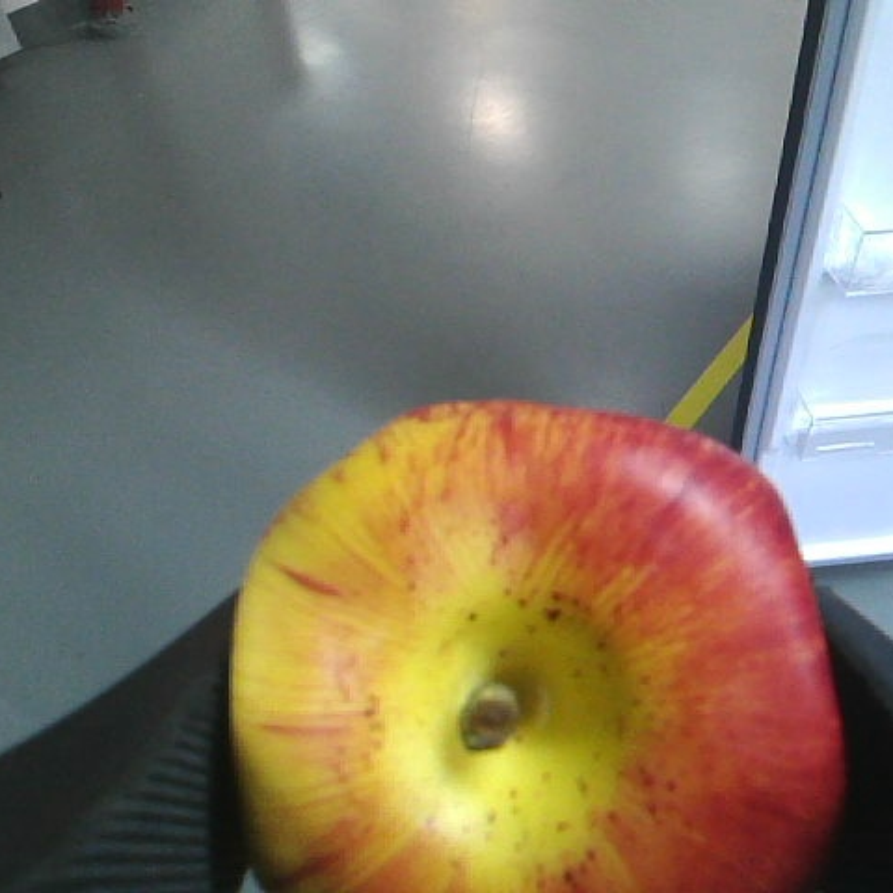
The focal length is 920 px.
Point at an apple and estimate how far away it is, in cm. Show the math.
Location: (533, 655)
Opposite edges: (235, 647), (825, 647)
Size in pixels = 825 - 235 = 590 px
Real size ~ 5.9 cm
Depth = focal length * real size / size in pixels = 920 * 5.9 / 590 = 9.2 cm
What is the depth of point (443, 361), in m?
1.919
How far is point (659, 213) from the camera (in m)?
2.270
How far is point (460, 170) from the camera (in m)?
2.452
